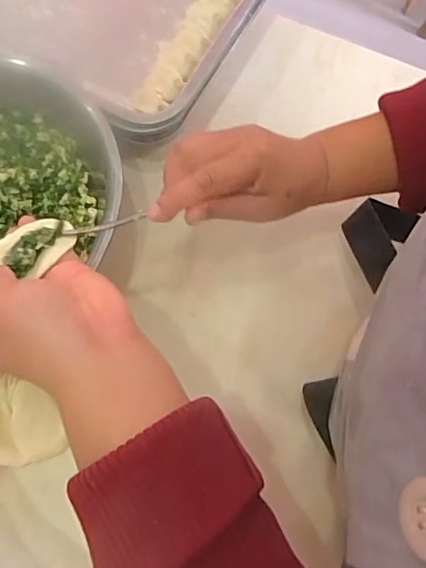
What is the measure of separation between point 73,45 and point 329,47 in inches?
11.44

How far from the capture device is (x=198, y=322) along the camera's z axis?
458 millimetres

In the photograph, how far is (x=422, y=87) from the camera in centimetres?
36.7

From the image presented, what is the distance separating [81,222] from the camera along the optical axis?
0.41 metres

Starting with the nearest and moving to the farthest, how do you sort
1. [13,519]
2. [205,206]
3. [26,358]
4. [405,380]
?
1. [405,380]
2. [26,358]
3. [205,206]
4. [13,519]

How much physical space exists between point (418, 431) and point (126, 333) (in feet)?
0.47

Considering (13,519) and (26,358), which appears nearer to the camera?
(26,358)

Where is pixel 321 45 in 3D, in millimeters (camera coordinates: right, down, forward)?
(125, -282, 548)

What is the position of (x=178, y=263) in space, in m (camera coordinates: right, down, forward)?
(-0.034, -0.025, 0.469)

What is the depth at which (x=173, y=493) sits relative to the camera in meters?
0.24

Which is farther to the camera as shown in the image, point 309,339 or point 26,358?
point 309,339

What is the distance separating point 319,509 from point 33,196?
33.5 centimetres

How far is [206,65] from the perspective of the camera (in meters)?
0.45

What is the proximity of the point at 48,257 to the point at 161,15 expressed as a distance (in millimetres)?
328

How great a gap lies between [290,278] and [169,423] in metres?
0.25

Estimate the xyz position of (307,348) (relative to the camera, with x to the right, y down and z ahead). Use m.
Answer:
(0.078, 0.047, 0.452)

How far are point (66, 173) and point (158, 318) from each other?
0.15 metres

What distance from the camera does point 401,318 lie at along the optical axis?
246 millimetres

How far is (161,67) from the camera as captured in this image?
18.60 inches

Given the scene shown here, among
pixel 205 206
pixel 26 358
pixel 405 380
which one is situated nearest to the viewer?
pixel 405 380

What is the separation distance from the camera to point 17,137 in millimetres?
434

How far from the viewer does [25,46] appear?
0.49m
